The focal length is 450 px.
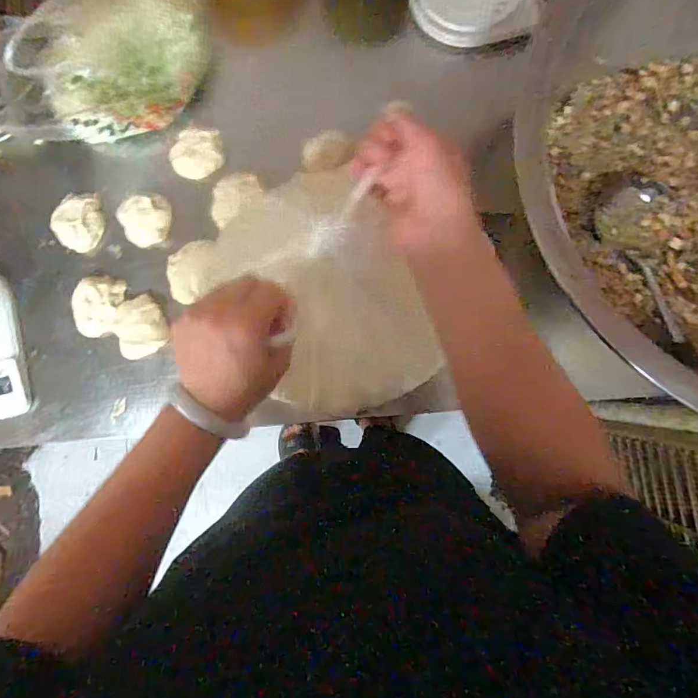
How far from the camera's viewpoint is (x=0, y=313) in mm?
556

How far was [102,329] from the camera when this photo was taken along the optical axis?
1.868 ft

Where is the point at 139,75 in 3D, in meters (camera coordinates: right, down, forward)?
(-0.275, -0.357, 0.552)

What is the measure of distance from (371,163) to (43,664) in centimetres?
36.9

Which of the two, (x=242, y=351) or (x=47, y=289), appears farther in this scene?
(x=47, y=289)

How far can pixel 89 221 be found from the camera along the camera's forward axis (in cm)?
56.4

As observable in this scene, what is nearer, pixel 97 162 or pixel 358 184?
pixel 358 184

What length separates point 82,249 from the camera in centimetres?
56.9

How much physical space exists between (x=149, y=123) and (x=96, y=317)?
0.866 ft

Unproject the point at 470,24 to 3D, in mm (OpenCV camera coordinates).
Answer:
(153, -419, 581)

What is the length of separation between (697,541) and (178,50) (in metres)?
1.015

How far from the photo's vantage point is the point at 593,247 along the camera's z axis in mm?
548

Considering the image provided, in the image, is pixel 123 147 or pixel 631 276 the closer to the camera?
pixel 631 276

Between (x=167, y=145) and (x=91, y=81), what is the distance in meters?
0.112

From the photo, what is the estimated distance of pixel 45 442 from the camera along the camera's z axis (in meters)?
0.574

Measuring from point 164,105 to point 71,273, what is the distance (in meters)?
0.258

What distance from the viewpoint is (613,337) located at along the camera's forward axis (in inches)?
16.36

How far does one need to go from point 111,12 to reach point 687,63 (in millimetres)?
728

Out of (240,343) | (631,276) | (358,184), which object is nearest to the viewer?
(240,343)

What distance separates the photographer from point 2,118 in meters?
0.498

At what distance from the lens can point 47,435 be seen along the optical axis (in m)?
0.570

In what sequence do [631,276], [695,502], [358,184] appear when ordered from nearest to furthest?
[358,184] < [631,276] < [695,502]

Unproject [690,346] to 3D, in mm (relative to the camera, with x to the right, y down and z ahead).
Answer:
(351, -5, 504)
